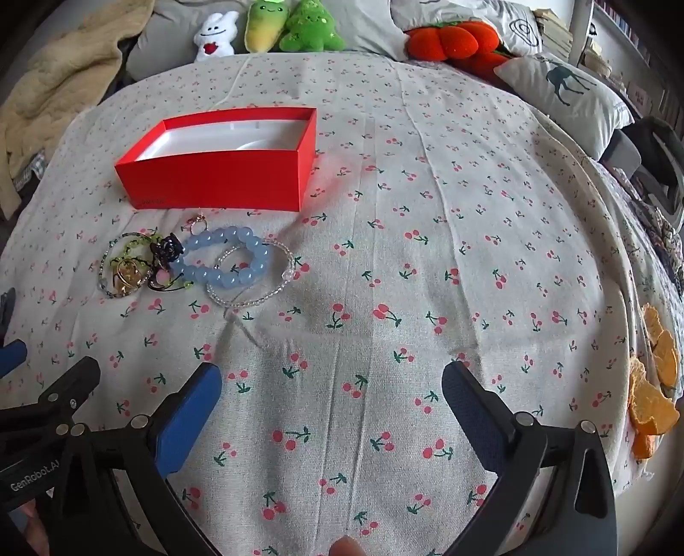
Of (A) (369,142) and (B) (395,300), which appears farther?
(A) (369,142)

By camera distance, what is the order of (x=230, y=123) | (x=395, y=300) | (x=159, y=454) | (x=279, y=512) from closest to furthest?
(x=159, y=454)
(x=279, y=512)
(x=395, y=300)
(x=230, y=123)

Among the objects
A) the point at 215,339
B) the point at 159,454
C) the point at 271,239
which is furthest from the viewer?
the point at 271,239

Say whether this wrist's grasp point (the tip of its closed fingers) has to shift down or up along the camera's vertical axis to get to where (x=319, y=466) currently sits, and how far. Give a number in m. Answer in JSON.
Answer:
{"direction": "down", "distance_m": 0.052}

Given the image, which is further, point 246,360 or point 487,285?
point 487,285

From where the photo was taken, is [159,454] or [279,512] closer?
[159,454]

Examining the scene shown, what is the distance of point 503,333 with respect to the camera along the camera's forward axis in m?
0.154

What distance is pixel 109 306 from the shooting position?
0.486ft

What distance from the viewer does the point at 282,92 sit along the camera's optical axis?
12.95 inches

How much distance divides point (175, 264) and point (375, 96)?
39.6cm

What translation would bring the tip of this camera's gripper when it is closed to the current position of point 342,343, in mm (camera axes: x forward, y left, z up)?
(14, -3, 6)

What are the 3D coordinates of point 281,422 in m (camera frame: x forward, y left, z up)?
(0.119, 0.027, -0.067)

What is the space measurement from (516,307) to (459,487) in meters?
0.136

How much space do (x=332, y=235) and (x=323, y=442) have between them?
0.449ft

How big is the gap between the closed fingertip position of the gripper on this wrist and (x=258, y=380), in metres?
0.043

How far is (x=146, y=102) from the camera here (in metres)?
0.330

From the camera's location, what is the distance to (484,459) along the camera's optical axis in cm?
6.2

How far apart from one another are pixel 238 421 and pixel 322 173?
0.708 feet

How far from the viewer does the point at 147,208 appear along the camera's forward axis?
0.204 metres

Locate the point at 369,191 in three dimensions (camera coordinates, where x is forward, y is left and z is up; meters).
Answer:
(0.216, -0.030, 0.085)

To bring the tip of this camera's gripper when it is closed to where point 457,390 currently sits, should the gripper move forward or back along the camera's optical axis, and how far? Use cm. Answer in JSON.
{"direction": "back", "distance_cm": 4.1}

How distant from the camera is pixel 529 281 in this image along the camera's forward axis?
181mm

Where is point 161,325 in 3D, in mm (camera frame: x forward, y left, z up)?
(144, 113, -24)

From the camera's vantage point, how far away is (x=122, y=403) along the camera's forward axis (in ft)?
0.360

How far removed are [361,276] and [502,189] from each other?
0.214m

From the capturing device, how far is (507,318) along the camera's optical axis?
0.530 ft

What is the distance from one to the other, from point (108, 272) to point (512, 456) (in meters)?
0.278
